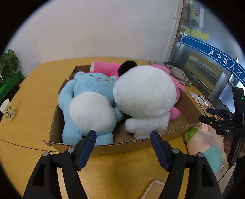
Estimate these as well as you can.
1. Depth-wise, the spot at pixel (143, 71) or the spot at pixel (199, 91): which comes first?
the spot at pixel (143, 71)
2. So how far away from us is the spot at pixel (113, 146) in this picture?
6 inches
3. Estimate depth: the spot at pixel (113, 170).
7 inches
